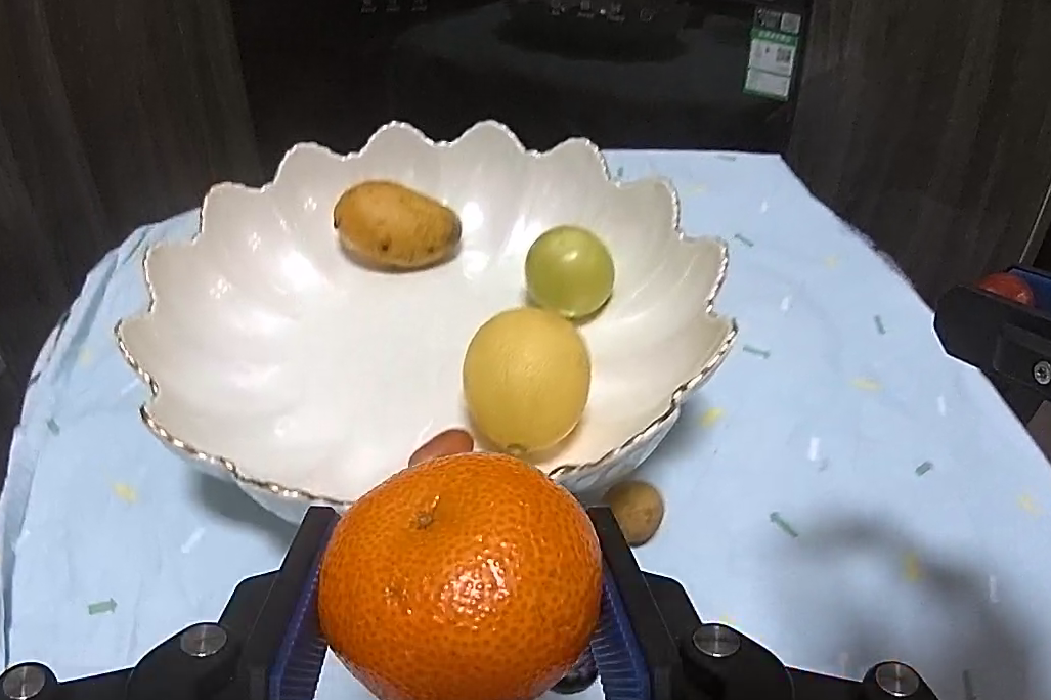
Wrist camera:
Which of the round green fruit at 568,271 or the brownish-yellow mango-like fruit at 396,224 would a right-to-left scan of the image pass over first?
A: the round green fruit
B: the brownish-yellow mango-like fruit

A

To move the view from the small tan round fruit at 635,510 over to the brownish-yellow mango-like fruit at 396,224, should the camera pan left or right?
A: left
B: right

A

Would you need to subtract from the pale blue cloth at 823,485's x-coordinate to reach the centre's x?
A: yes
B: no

A

